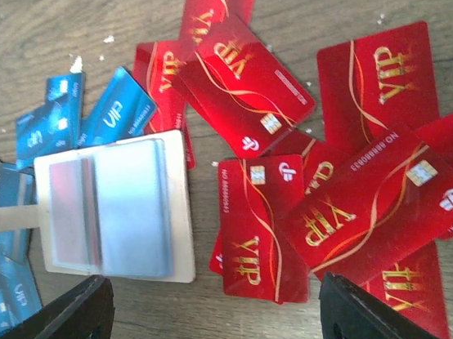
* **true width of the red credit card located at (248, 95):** 5.7 cm
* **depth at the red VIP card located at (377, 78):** 16.6 cm
